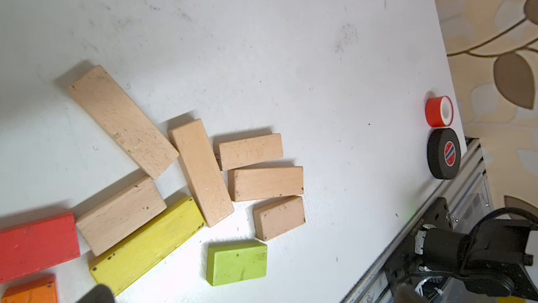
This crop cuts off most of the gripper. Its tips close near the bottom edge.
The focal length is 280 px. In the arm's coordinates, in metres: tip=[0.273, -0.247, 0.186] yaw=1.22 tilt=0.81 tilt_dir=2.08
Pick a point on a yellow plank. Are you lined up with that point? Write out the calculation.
Yellow plank: pixel (150, 243)
Going straight down, the gripper lands at: (143, 229)
Error right in the picture ≈ 0.006 m
Error up in the picture ≈ -0.011 m
Picture right, in the arm's axes = (cos(yaw), sin(yaw)) = (cos(1.22), sin(1.22)) = (0.344, 0.939)
Picture up, in the arm's axes = (-sin(yaw), cos(yaw)) = (-0.939, 0.344)
Move = error right · picture right + error up · picture up = 0.006 · (0.344, 0.939) + (-0.011) · (-0.939, 0.344) = (0.012, 0.002) m
New position = tip + move = (0.273, -0.247) + (0.012, 0.002) = (0.285, -0.245) m
Distance to move = √(0.012² + 0.002²) = 0.012 m
Lined up (within 0.02 m)? 0.012 < 0.02, so yes
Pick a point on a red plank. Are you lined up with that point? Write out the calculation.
Red plank: pixel (16, 252)
Going straight down, the gripper lands at: (143, 229)
Error right in the picture ≈ -0.078 m
Error up in the picture ≈ -0.005 m
Picture right, in the arm's axes = (cos(yaw), sin(yaw)) = (cos(1.22), sin(1.22)) = (0.344, 0.939)
Picture up, in the arm's axes = (-sin(yaw), cos(yaw)) = (-0.939, 0.344)
Move = error right · picture right + error up · picture up = -0.078 · (0.344, 0.939) + (-0.005) · (-0.939, 0.344) = (-0.022, -0.075) m
New position = tip + move = (0.273, -0.247) + (-0.022, -0.075) = (0.251, -0.322) m
Distance to move = √((-0.022)² + (-0.075)²) = 0.078 m
Lined up (within 0.02 m)? 0.078 ≥ 0.02, so no
